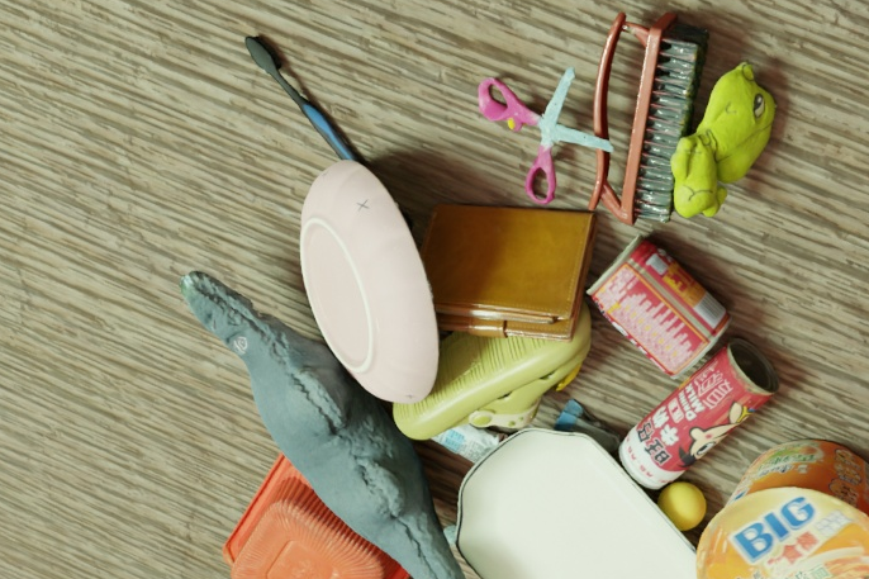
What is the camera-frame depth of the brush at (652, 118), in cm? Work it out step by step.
Edge pixels: (669, 12), (626, 223)
True span parallel to the image plane ≈ 15.1 cm
Apparent span = √((669 - 626)² + (223 - 12)²) = 215 px
Focal length ≈ 1160 px
Depth = focal length × true span / apparent span = 1160 × 15.1 / 215 = 81.5 cm
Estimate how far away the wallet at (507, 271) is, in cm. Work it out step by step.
Edge pixels: (420, 250), (593, 250)
True span parallel to the image plane ≈ 13.0 cm
Apparent span = 593 - 420 = 173 px
Depth = focal length × true span / apparent span = 1160 × 13.0 / 173 = 87.2 cm
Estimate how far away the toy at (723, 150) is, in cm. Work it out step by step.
Edge pixels: (759, 85), (677, 214)
True span parallel to the image plane ≈ 10.5 cm
Apparent span = √((759 - 677)² + (214 - 85)²) = 153 px
Depth = focal length × true span / apparent span = 1160 × 10.5 / 153 = 79.6 cm
